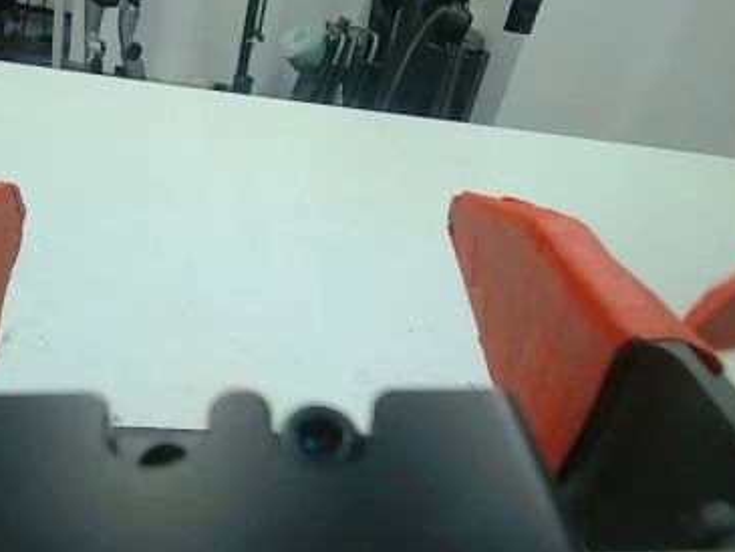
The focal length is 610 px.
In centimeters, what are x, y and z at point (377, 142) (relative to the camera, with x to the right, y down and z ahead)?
(0.8, -10.9, 50.0)

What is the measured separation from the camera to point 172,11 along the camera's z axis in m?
2.190

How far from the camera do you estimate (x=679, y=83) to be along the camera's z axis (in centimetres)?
237.3

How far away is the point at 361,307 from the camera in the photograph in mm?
272

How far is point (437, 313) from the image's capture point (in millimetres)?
287

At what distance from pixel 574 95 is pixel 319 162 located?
2092 mm

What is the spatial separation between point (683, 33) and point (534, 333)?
100.63 inches

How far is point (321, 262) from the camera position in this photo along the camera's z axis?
0.980 ft

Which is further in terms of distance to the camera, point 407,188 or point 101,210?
point 407,188

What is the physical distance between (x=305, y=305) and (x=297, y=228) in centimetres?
7.5

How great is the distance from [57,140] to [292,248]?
181mm

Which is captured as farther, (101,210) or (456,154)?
(456,154)

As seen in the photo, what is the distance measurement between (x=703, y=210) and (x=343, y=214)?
11.85 inches

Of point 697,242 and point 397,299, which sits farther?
point 697,242

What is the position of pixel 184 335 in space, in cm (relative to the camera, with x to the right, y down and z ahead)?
(-6.8, 2.3, 22.0)

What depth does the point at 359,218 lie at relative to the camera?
1.169 feet

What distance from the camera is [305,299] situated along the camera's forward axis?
10.41 inches

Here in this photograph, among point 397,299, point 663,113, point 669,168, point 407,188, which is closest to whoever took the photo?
point 397,299

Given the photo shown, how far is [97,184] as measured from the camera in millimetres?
314

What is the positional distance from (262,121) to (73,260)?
0.273 metres

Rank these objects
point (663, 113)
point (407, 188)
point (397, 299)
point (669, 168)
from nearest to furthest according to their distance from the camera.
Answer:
1. point (397, 299)
2. point (407, 188)
3. point (669, 168)
4. point (663, 113)

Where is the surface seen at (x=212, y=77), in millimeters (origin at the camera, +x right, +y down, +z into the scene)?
(-606, -790, 2323)

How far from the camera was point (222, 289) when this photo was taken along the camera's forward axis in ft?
0.833
